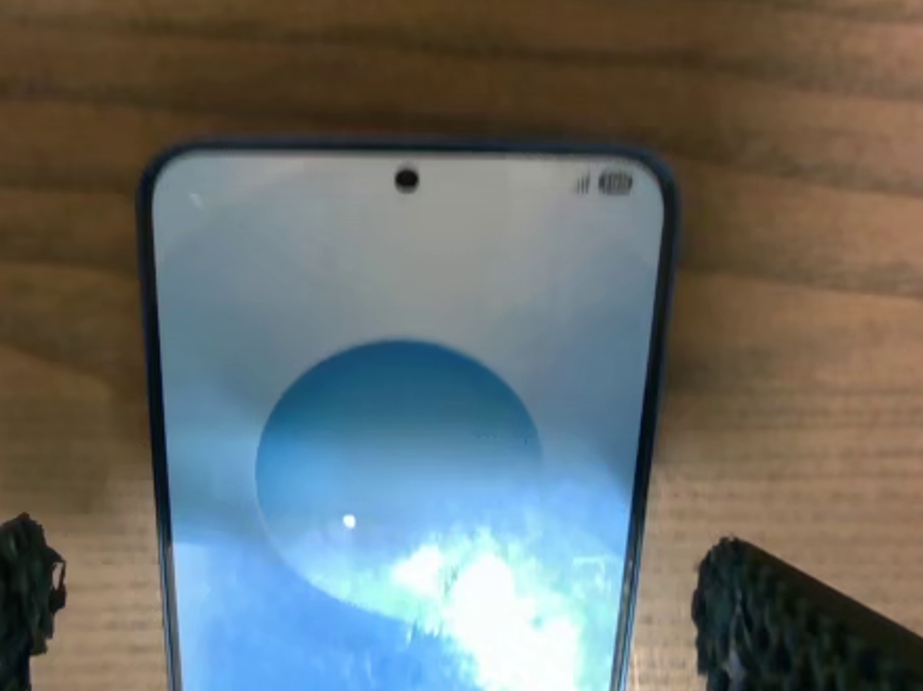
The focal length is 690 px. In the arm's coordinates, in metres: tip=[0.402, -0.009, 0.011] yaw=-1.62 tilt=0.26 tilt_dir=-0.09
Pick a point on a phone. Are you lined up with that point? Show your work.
Phone: pixel (405, 293)
Going straight down, the gripper lands at: (369, 537)
Offset right in the picture ≈ 0.005 m
Offset up in the picture ≈ 0.038 m
Picture right, in the arm's axes = (cos(yaw), sin(yaw)) = (cos(-1.62), sin(-1.62)) = (-0.049, -0.999)
Picture up, in the arm's axes = (-sin(yaw), cos(yaw)) = (0.999, -0.049)
Move = offset right × picture right + offset up × picture up = 0.005 × (-0.049, -0.999) + 0.038 × (0.999, -0.049) = (0.038, -0.007) m
New position = tip + move = (0.402, -0.009) + (0.038, -0.007) = (0.440, -0.016) m
Length of the move = √(0.038² + (-0.007)²) = 0.039 m
Lined up (within 0.02 m)? 0.039 ≥ 0.02, so no
